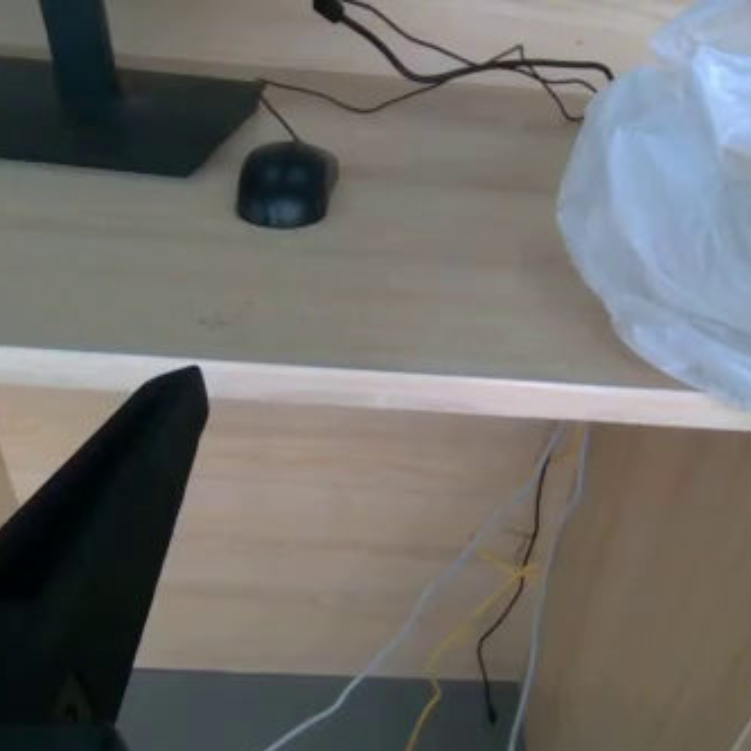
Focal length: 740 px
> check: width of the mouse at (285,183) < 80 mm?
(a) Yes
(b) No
(a) Yes
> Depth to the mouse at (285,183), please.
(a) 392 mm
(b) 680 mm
(a) 392 mm
